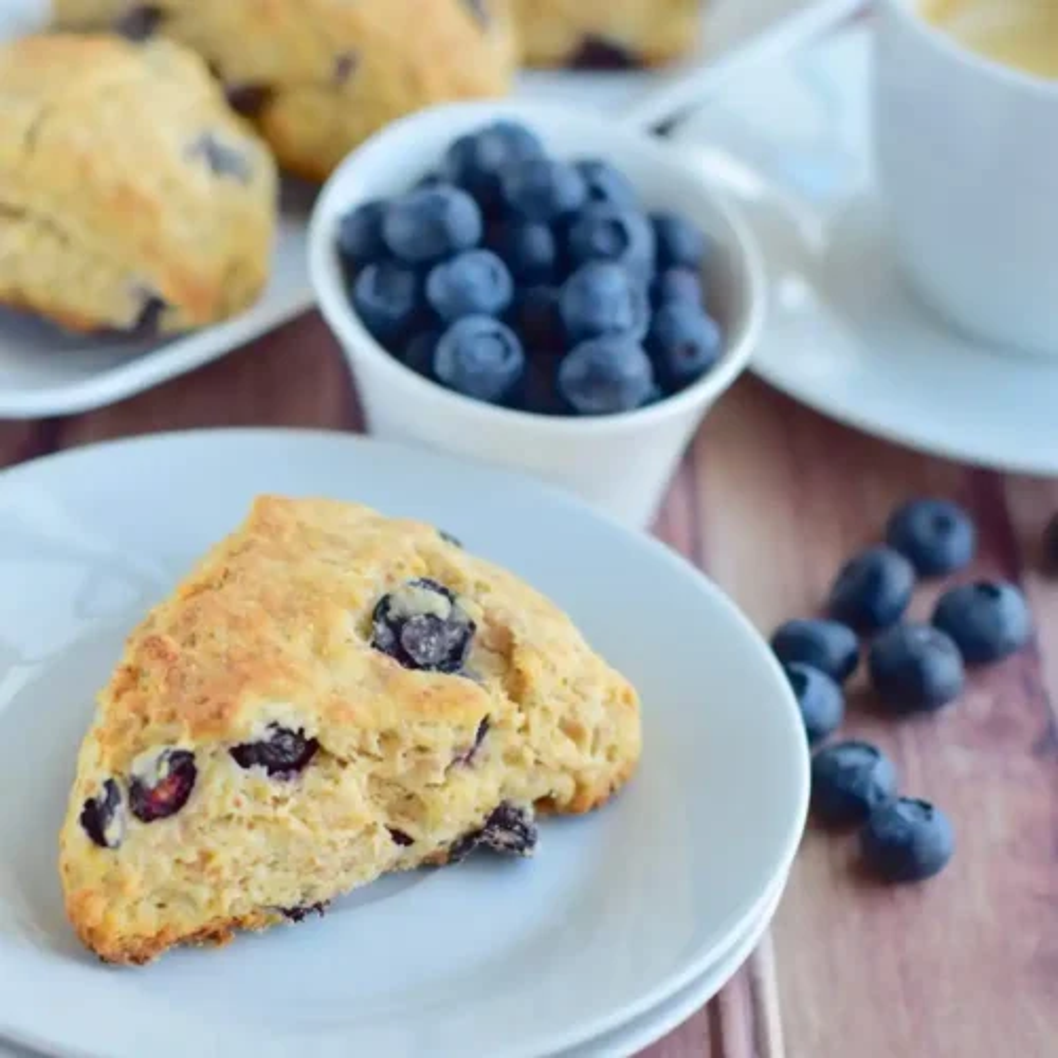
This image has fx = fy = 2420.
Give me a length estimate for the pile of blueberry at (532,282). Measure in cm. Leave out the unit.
6.7
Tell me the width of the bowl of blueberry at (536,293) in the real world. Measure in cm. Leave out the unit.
7.6
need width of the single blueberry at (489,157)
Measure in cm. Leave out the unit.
1.6
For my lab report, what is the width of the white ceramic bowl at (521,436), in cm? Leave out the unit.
7.5
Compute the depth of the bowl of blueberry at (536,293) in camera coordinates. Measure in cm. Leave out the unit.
41.1
